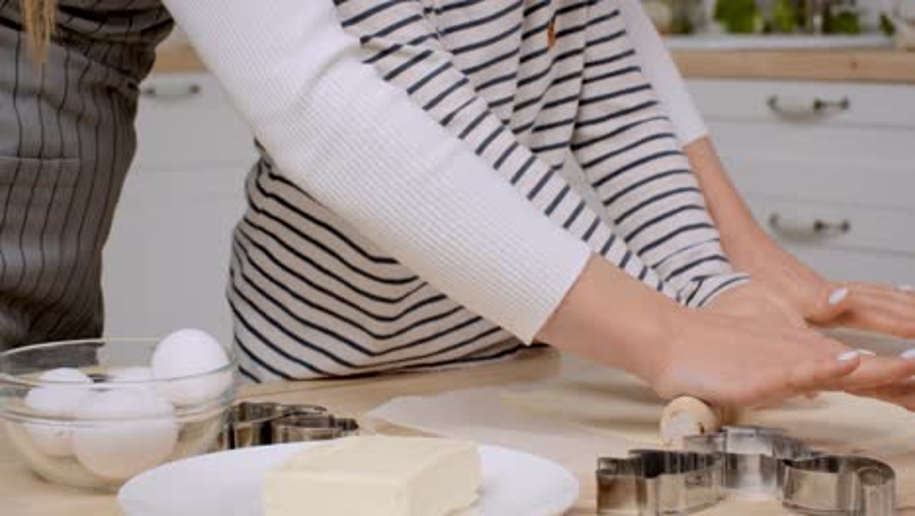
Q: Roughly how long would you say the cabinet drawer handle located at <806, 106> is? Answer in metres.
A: About 0.10 m.
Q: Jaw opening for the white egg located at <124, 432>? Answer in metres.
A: About 0.05 m.
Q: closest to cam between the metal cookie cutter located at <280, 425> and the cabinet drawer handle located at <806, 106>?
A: The metal cookie cutter.
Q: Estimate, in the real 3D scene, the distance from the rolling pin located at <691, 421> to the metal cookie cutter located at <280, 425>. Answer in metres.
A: About 0.26 m.
